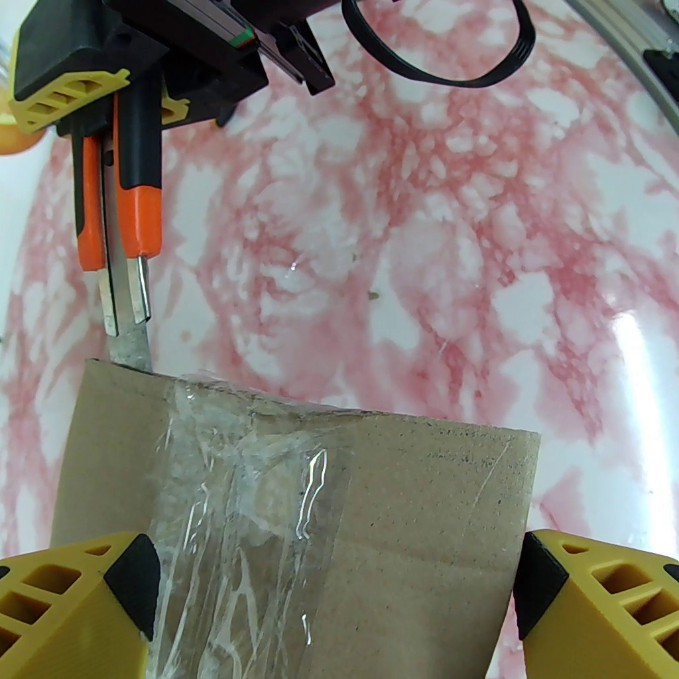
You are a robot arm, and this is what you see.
[request] If the robot picked up the taped express box at [423, 504], which horizontal direction would it need to carry it to reach the orange box cutter at [134, 219]?
[reply] left
[request] For reaching the orange box cutter at [134, 219], does the taped express box at [423, 504] go up or down in the picture?
[reply] up
